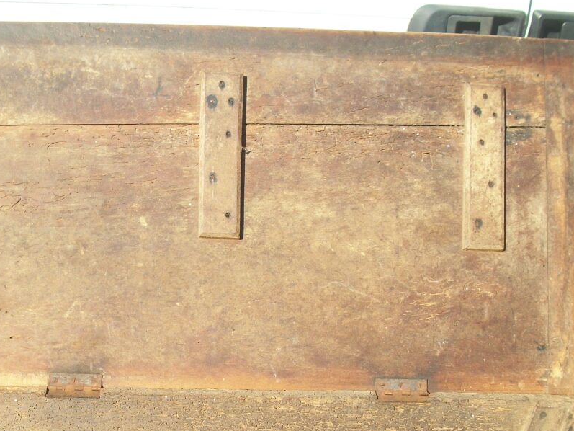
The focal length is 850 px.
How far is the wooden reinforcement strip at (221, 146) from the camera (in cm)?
121.3
